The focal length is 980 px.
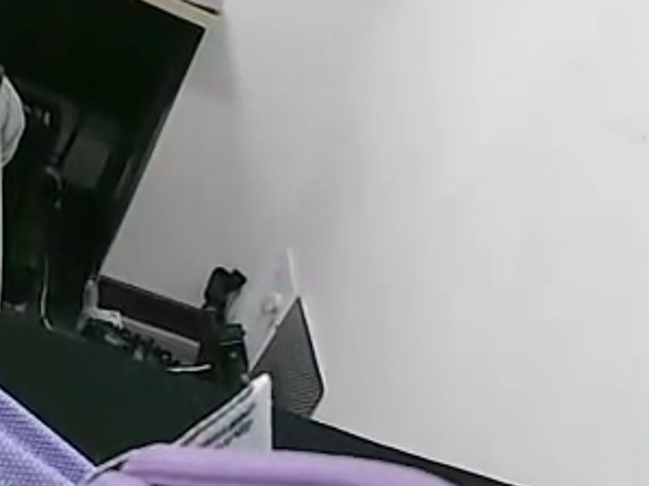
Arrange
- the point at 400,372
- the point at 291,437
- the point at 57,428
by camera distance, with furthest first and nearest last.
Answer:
the point at 400,372
the point at 291,437
the point at 57,428

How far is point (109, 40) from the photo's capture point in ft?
6.11

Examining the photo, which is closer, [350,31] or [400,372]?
[400,372]

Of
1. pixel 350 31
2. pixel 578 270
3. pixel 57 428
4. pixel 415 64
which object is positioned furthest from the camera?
pixel 350 31

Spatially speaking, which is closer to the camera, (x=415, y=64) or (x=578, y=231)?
(x=578, y=231)

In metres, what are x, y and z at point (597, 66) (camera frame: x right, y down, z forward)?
(0.285, -0.183, 1.072)

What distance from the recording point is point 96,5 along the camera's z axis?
1.83 m

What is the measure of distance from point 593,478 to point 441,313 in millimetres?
389

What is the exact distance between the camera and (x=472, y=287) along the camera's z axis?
1141mm

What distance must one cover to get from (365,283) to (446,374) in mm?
335

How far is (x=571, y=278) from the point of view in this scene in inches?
37.99

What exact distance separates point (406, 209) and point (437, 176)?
0.248 ft

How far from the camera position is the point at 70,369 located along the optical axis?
1.963ft

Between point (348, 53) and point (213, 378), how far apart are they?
63.8 cm

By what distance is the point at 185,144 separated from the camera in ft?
6.24

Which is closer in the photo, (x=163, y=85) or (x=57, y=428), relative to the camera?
(x=57, y=428)

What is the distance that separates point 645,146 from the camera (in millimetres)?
941

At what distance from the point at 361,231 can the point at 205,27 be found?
45.7cm

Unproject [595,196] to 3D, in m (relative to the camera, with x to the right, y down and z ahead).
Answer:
(0.264, -0.044, 0.984)

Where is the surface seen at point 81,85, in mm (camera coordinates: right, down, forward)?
(-469, -302, 1909)

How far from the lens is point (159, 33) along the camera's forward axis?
1842mm

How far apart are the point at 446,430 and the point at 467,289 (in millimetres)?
171

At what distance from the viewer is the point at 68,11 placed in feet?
6.03
